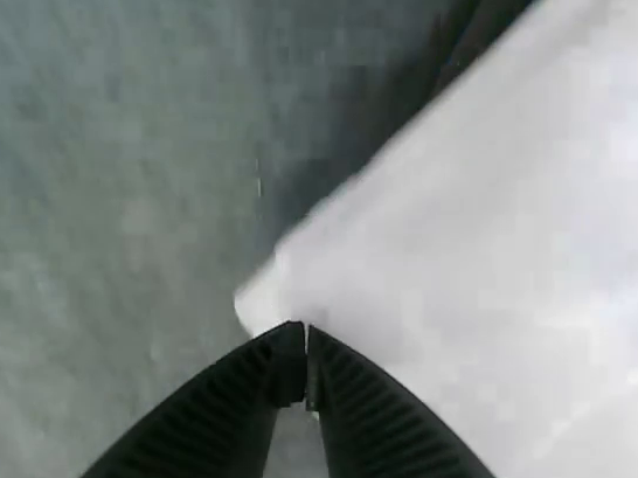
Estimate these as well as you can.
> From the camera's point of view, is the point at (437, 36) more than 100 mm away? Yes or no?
yes
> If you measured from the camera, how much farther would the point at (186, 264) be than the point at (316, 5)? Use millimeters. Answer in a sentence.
The gap is 31 mm.
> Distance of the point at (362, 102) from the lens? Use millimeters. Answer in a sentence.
It's about 147 mm away.
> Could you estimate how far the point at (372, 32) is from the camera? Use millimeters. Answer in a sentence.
I'd say 141 mm.
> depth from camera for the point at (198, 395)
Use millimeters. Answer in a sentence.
The depth is 102 mm.
